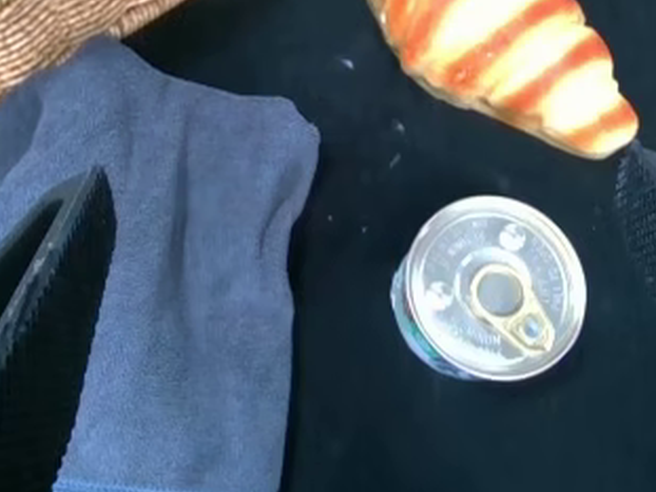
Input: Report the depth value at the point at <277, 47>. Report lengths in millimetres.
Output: 300 mm
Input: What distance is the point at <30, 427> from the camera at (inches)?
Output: 3 in
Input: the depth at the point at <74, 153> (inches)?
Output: 10 in
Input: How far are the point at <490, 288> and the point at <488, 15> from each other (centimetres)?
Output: 11 cm
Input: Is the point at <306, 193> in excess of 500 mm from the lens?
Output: nope
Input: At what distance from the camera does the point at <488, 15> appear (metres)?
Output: 0.27 m
